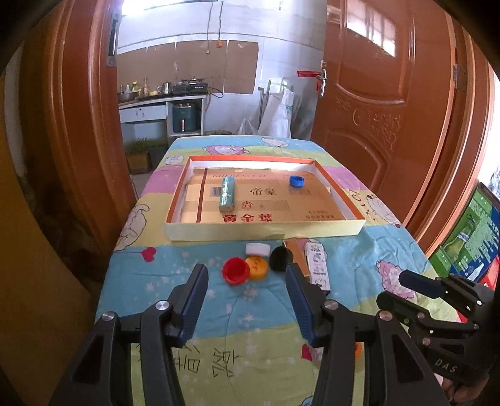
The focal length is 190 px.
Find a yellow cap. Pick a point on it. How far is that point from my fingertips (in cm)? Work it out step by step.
Where the fingertips would meet: pixel (248, 268), depth ≈ 13.1 cm
Yellow cap: pixel (257, 268), depth ≈ 21.8 cm
Ahead = object depth - fingertip depth = 21.8 - 13.1 = 8.7 cm
Right of the fingertips ≈ 1.0 cm
Down from the fingertips ≈ 2.3 cm
Distance = √(ahead² + right² + down²) = √(8.7² + 1.0² + 2.3²) = 9.1 cm
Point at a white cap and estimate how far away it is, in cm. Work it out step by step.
Position in the image: (258, 249)
Edge pixels: (245, 248), (270, 250)
Size in pixels = √((270 - 245)² + (250 - 248)²) = 25 px
True size ≈ 3.0 cm
Distance = focal length × true size / size in pixels = 190 × 3.0 / 25 = 22.8 cm
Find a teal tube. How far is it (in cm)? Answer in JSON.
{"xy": [227, 194], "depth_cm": 31.8}
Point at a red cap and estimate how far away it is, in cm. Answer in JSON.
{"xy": [235, 271], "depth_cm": 21.3}
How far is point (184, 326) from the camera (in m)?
0.07
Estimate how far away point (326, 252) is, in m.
0.25
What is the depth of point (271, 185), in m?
0.37
